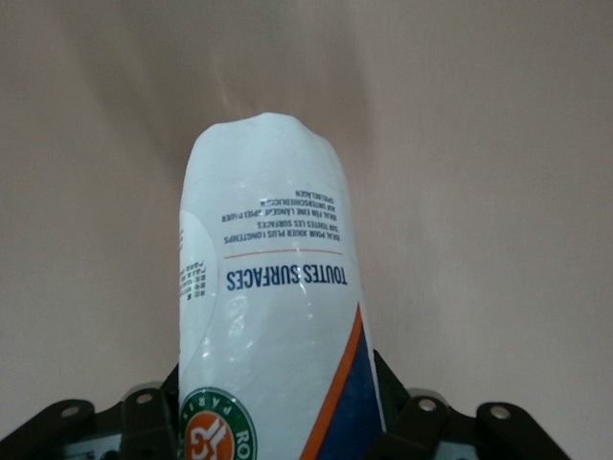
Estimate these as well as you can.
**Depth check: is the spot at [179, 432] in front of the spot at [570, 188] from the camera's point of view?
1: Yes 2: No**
1

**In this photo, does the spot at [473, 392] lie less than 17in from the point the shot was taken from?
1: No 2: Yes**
2

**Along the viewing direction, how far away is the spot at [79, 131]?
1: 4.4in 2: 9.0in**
2

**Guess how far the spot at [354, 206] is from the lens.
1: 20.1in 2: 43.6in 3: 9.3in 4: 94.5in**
3

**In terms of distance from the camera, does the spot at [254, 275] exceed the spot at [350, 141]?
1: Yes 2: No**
2

